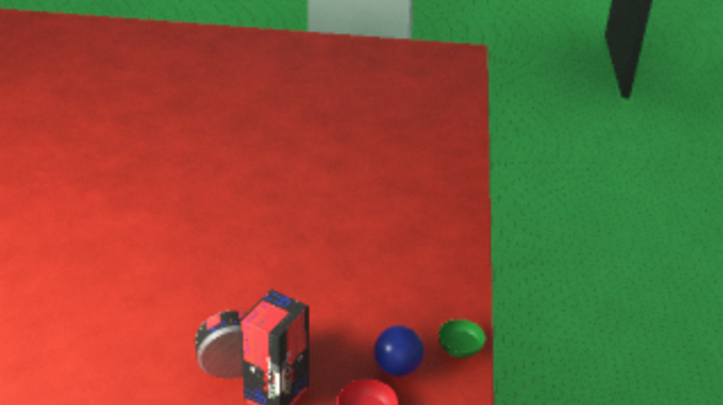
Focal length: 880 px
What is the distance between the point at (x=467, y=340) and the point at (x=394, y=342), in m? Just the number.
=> 0.13
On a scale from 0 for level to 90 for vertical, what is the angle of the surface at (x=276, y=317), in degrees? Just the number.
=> 1
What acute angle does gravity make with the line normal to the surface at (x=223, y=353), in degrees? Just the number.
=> 90
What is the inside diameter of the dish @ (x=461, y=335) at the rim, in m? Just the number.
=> 0.06
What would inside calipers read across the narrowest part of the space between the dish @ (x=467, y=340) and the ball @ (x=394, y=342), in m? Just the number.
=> 0.03
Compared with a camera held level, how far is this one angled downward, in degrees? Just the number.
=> 36
